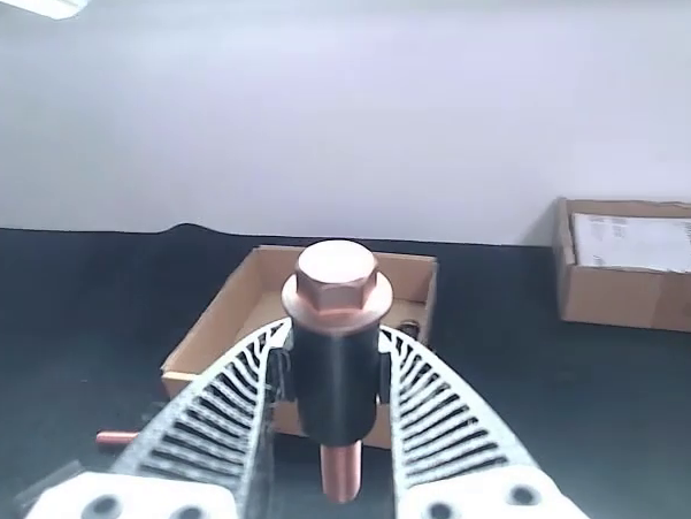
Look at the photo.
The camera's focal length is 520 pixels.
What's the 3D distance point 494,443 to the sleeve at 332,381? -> 39 mm
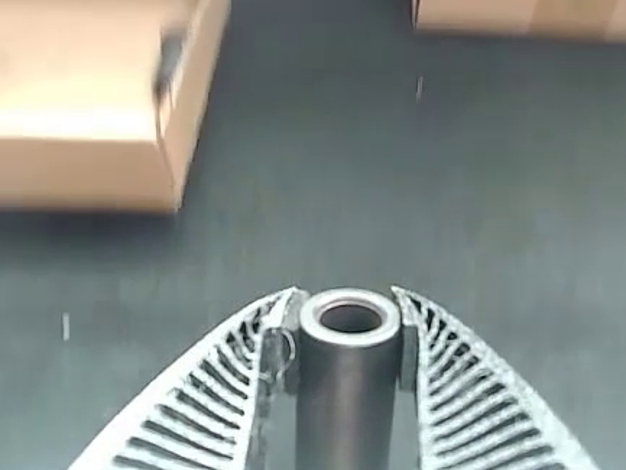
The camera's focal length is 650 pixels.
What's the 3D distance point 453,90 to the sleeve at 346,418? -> 235 mm
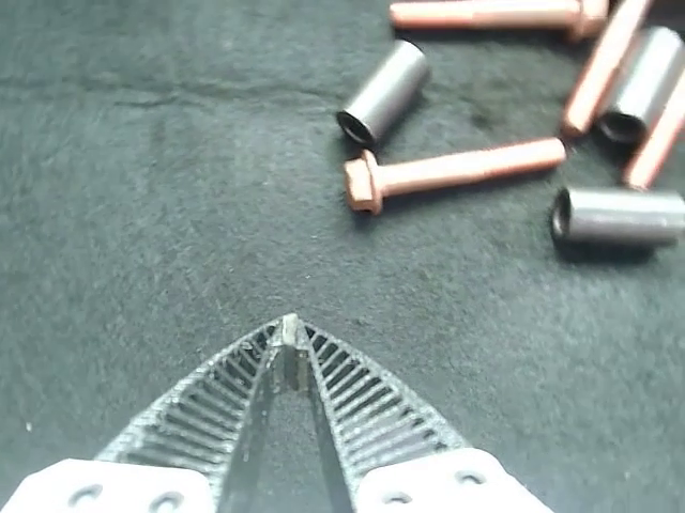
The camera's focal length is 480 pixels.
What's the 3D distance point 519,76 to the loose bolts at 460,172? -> 49 mm
